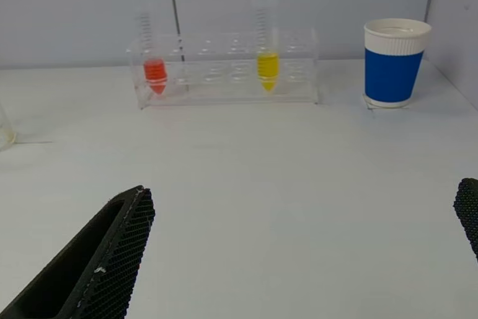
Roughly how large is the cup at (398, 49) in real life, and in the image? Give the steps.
Physical size ≈ 11.0 cm
Edge pixels: (398, 18), (398, 107)
Apparent size = 107 - 18 = 89 px
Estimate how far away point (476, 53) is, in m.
0.497
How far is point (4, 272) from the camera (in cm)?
30.2
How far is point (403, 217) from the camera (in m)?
0.341
